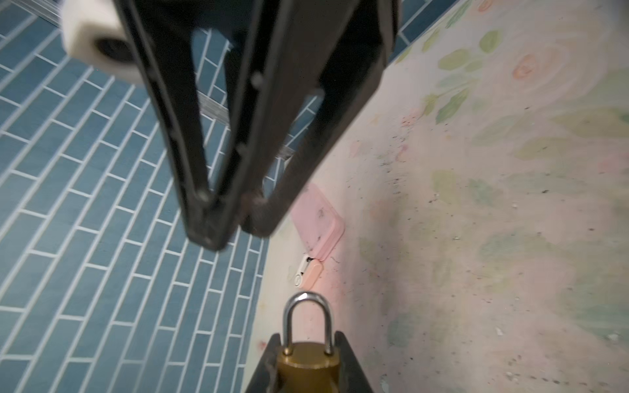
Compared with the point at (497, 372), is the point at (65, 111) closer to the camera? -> no
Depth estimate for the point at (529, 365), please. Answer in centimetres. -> about 18cm
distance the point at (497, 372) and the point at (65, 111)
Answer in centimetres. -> about 84cm
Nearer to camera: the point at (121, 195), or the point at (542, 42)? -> the point at (542, 42)
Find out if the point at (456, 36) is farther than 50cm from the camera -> no
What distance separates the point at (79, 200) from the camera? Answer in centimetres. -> about 47cm
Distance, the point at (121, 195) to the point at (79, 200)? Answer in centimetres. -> about 7cm
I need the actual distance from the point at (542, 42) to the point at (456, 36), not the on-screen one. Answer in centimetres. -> about 13cm
